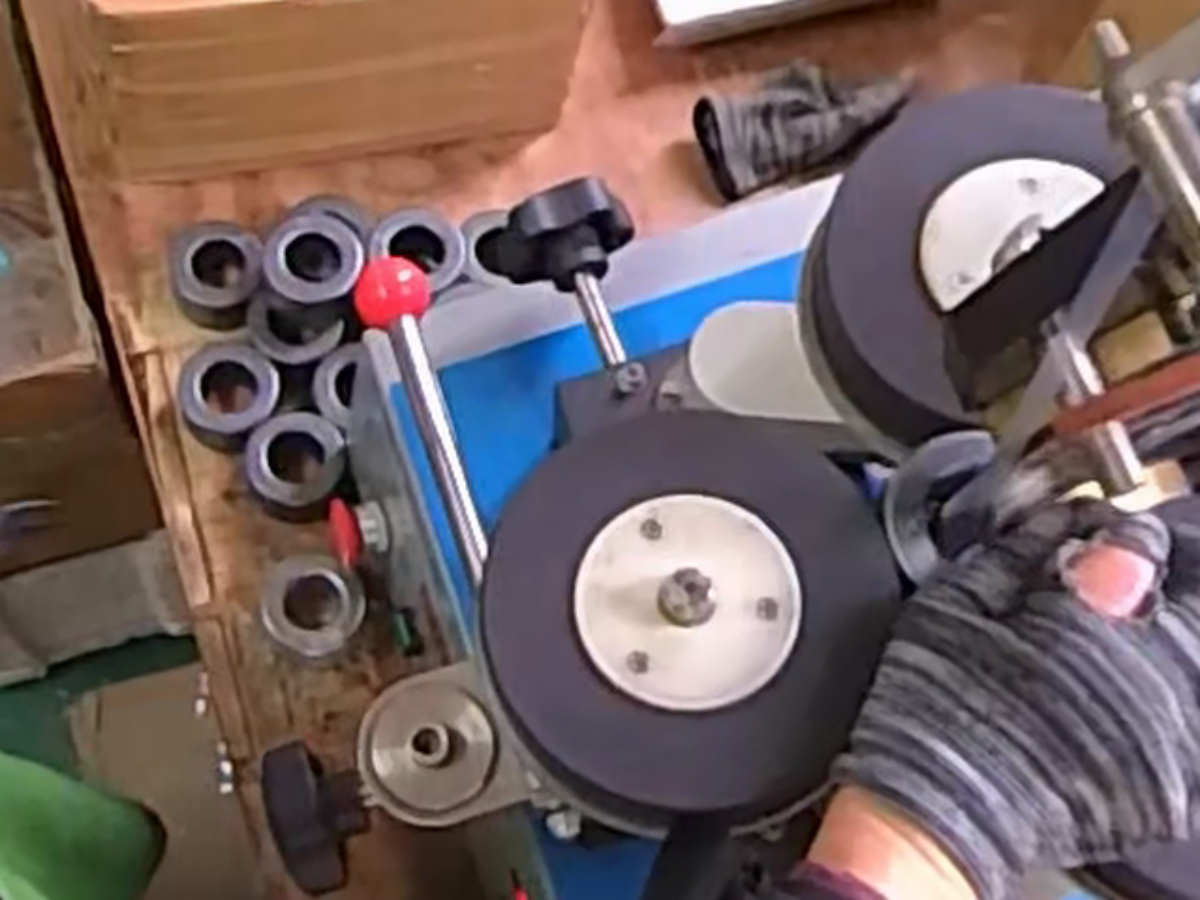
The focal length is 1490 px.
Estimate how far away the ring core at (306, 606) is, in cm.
89.2
